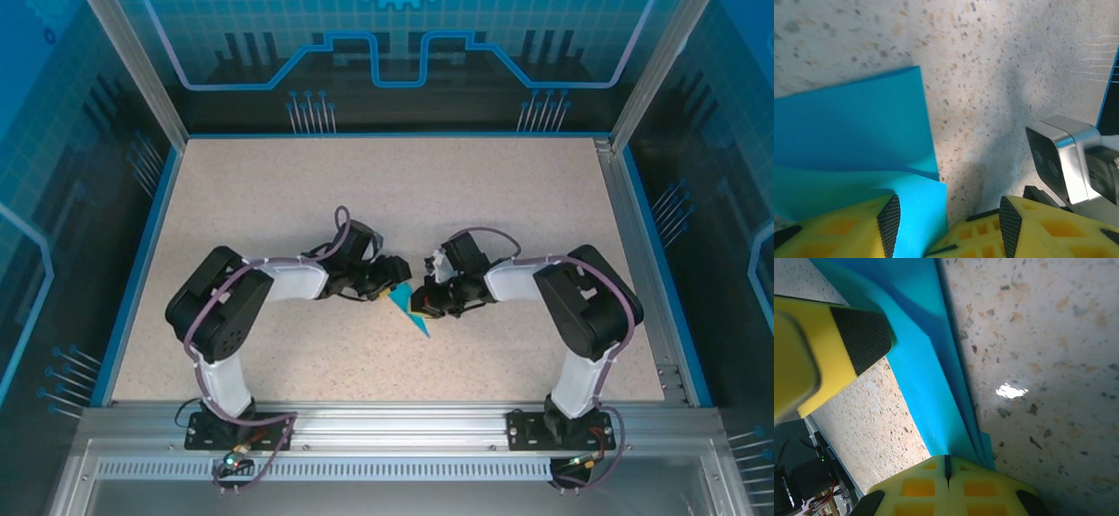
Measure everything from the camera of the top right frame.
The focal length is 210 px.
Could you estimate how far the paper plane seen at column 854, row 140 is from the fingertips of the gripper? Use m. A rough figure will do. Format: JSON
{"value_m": 0.05}
